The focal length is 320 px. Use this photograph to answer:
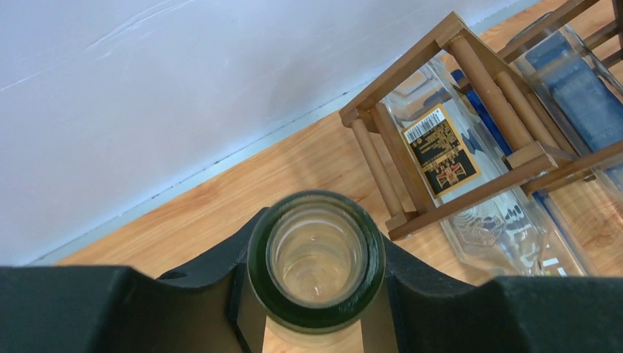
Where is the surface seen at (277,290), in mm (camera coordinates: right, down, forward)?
(-9, 26, 74)

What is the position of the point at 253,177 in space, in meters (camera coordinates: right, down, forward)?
(-0.092, -0.003, 0.460)

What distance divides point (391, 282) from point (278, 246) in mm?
29

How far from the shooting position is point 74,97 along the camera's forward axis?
0.925ft

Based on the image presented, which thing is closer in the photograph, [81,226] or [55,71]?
[55,71]

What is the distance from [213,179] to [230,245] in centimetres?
38.4

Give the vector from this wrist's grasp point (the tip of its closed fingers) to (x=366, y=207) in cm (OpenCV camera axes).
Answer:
(6.8, 2.0, 28.4)

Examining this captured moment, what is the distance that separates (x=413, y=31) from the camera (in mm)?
474

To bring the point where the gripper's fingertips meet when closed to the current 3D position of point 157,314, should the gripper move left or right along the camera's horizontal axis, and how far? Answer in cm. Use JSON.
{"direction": "left", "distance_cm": 2.2}

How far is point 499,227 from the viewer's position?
0.800 ft

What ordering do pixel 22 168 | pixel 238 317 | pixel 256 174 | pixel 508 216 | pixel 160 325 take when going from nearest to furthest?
pixel 160 325 < pixel 238 317 < pixel 508 216 < pixel 22 168 < pixel 256 174

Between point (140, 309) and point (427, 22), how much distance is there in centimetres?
53.4

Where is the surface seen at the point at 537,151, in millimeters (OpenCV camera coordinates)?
(134, -17, 192)

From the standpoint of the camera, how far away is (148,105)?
1.089 feet

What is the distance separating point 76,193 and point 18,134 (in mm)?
118

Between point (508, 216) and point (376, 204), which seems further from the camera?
point (376, 204)

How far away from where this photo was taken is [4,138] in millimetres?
280

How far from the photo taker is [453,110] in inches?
10.72

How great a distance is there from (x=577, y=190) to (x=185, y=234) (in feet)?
1.763

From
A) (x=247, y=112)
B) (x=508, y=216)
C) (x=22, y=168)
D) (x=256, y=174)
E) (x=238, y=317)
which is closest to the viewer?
(x=238, y=317)

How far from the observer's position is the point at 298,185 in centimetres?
45.1

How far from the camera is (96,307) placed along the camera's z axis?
0.110ft

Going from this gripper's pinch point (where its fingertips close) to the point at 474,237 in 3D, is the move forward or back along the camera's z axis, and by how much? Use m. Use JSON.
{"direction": "forward", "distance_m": 0.102}

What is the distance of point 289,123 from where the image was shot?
1.608 feet

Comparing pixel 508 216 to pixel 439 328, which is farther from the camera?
pixel 508 216

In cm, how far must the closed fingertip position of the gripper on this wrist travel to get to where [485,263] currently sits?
17.9

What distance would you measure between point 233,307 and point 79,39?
275 mm
